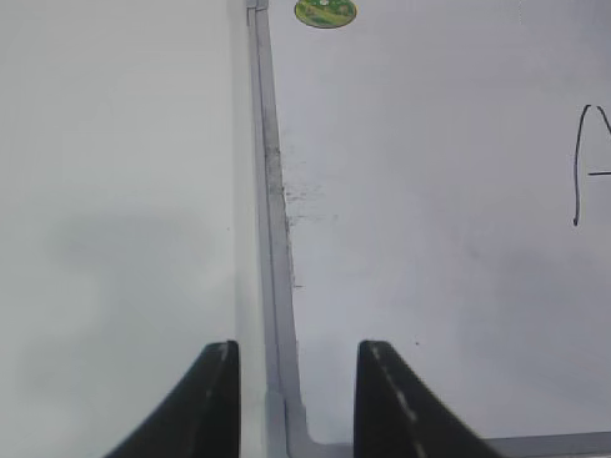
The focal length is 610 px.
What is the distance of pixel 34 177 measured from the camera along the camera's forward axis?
415 mm

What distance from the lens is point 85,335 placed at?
0.343m

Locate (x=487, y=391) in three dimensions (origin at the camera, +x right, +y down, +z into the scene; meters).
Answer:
(0.096, 0.085, 0.329)

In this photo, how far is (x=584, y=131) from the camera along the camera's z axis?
45.4cm

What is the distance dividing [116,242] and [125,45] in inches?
8.12

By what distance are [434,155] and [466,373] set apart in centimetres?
16.4

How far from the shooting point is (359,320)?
352 millimetres

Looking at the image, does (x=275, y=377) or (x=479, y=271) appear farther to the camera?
(x=479, y=271)

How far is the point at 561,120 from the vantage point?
0.461 meters

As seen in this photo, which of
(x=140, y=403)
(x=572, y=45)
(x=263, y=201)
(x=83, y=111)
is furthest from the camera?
(x=572, y=45)

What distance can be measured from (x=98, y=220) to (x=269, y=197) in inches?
4.40

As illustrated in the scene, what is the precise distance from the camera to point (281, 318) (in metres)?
0.351

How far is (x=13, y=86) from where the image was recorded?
47.2cm

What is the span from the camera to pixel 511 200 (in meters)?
0.412

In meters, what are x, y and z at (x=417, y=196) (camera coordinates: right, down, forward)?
(0.075, -0.022, 0.411)

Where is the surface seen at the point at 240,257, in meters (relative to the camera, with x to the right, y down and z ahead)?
(-0.040, 0.018, 0.379)

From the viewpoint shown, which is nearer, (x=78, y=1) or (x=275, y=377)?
(x=275, y=377)

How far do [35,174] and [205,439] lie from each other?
0.381m

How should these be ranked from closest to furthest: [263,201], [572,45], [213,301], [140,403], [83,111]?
[140,403]
[213,301]
[263,201]
[83,111]
[572,45]

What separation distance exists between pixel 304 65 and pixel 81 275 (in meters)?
0.243

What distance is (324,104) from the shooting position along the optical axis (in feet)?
1.525

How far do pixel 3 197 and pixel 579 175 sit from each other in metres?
0.387

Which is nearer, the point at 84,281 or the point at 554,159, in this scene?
the point at 84,281
